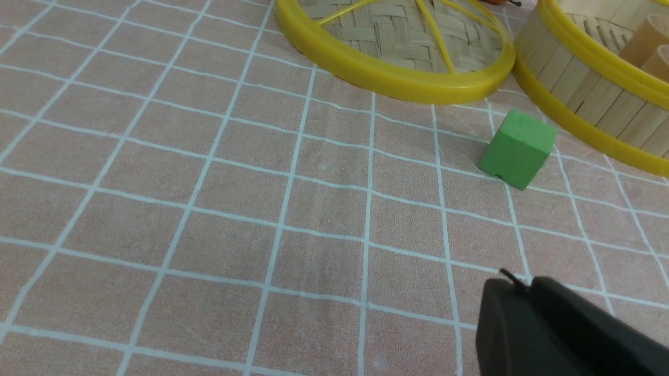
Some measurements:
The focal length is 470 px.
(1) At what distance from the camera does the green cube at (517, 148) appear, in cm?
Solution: It's roughly 30.9 centimetres from the lens.
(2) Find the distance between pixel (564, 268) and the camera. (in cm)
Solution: Estimated at 28.4 centimetres.
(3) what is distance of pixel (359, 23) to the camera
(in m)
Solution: About 0.378 metres from the camera.
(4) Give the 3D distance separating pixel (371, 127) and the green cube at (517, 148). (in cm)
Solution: 9.8 centimetres
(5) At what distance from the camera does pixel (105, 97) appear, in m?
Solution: Its depth is about 0.294 metres.
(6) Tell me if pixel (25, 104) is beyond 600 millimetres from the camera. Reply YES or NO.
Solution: NO.
